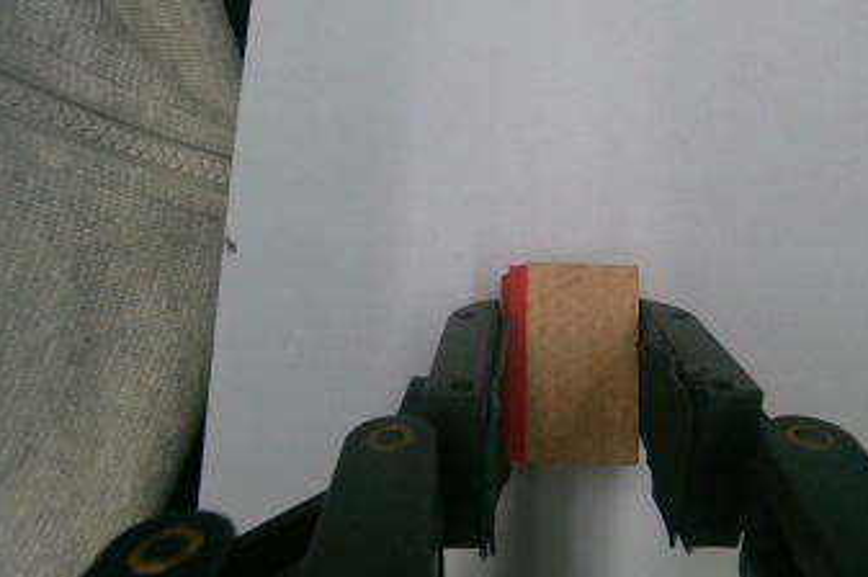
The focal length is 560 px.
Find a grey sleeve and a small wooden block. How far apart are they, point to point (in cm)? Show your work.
Grey sleeve: pixel (88, 287), depth ≈ 14.3 cm
Small wooden block: pixel (573, 361), depth ≈ 8.7 cm
Gap in the image plane ≈ 12.0 cm
Depth gap = 14.3 − 8.7 = 5.6 cm
Total distance = √(gap in the image plane² + depth gap²) = √(12.0² + 5.6²) = 13.2 cm
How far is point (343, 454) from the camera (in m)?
0.065
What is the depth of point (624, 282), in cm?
8.7
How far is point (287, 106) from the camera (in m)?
0.120
